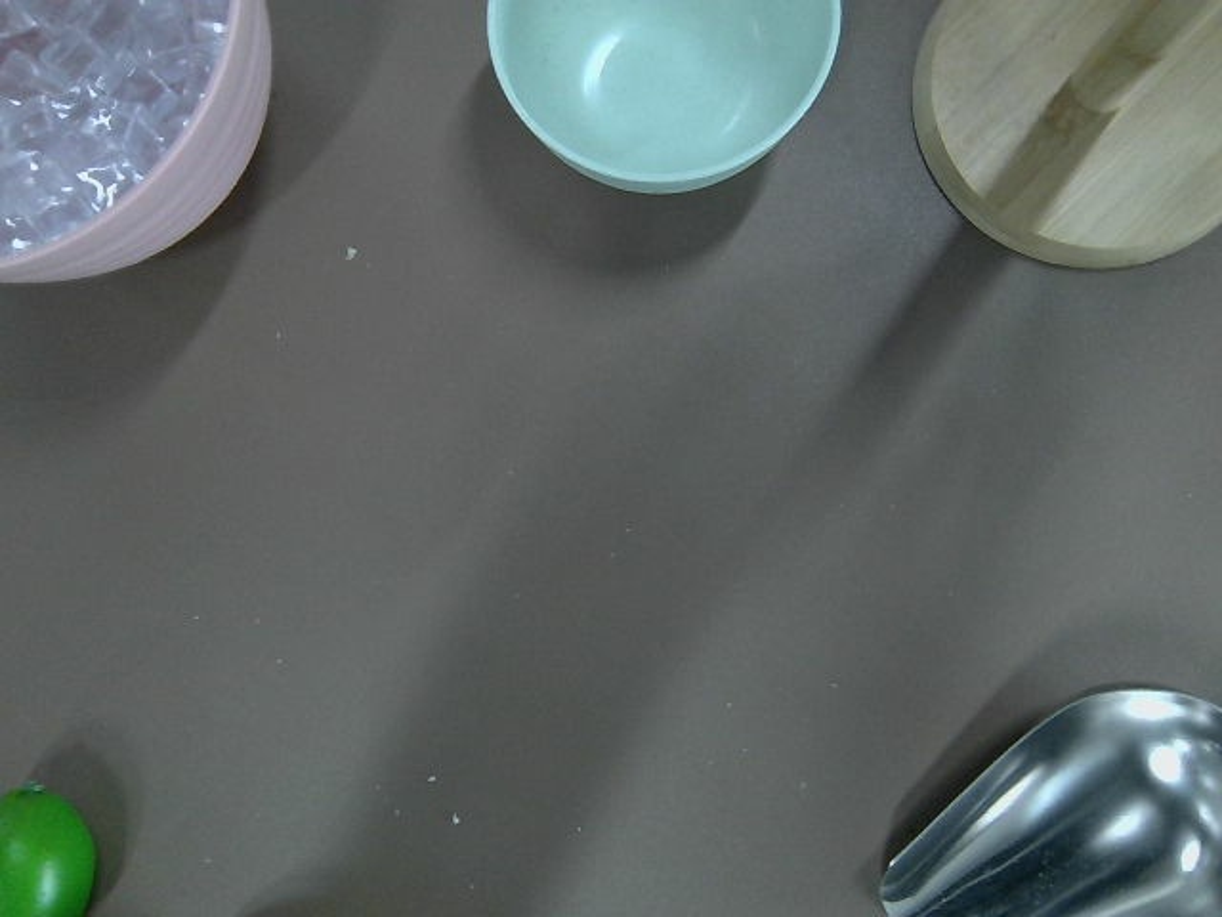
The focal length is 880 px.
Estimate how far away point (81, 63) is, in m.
0.362
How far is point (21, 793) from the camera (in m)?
0.365
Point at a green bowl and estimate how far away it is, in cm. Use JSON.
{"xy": [659, 96], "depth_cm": 38.0}
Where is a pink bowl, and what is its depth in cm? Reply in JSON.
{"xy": [205, 161], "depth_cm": 31.7}
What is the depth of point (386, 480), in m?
0.380
